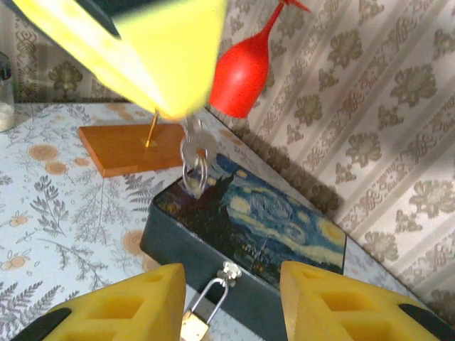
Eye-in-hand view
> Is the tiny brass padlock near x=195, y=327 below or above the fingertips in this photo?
In the photo, the tiny brass padlock near x=195, y=327 is below the fingertips.
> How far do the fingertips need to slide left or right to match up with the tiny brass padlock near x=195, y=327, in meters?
Estimate: 0.037 meters to the left.
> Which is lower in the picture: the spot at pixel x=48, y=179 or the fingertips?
The fingertips are lower in the picture.
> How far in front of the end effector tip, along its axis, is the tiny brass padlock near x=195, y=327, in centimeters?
12.6 centimeters from the fingertips.
